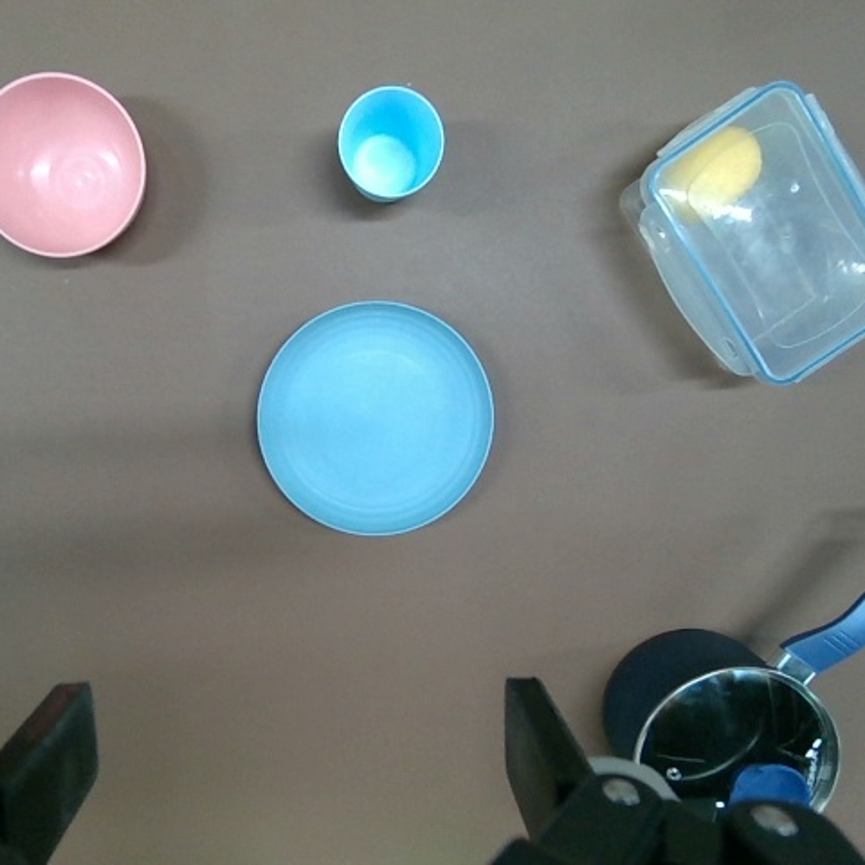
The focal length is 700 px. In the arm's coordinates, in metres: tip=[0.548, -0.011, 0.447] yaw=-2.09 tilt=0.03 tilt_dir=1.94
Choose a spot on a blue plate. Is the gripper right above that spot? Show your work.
Blue plate: pixel (373, 415)
Spot straight below the gripper: (339, 434)
Gap right in the picture ≈ 0.030 m
Gap up in the picture ≈ 0.016 m
Picture right, in the arm's axes = (cos(yaw), sin(yaw)) = (cos(-2.09), sin(-2.09)) = (-0.496, -0.868)
Picture up, in the arm's axes = (-sin(yaw), cos(yaw)) = (0.868, -0.496)
Move = gap right × picture right + gap up × picture up = 0.030 × (-0.496, -0.868) + 0.016 × (0.868, -0.496) = (-0.001, -0.034) m
New position = tip + move = (0.548, -0.011) + (-0.001, -0.034) = (0.547, -0.045) m
Length of the move = √((-0.001)² + (-0.034)²) = 0.034 m
Lined up (within 0.02 m)? 0.034 ≥ 0.02, so no
